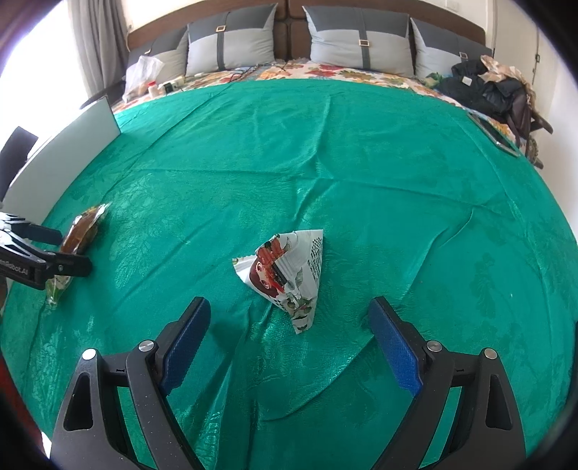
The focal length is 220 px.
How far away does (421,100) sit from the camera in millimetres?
346

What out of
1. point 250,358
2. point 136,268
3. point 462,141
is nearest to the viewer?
point 250,358

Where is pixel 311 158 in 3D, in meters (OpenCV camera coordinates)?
(0.024, -0.079, 0.205)

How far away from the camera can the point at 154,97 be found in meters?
0.82

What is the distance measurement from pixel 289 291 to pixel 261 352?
42mm

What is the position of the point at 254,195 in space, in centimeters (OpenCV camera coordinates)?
(-2.6, -3.6, 17.8)

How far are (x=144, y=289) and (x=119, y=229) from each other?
8.3 centimetres

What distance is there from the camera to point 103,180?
234 millimetres

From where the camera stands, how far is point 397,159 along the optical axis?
0.20 m

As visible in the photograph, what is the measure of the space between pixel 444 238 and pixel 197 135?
1.006ft

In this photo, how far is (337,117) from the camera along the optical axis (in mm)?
265

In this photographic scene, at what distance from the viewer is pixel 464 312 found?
4.12 inches

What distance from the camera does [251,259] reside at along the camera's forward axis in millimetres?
137

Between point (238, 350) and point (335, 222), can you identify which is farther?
point (335, 222)

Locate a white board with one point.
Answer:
[65,152]

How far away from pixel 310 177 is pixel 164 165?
0.17 m

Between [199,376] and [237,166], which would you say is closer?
[199,376]

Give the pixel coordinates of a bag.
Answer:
(488,87)

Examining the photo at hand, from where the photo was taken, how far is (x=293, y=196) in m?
0.17
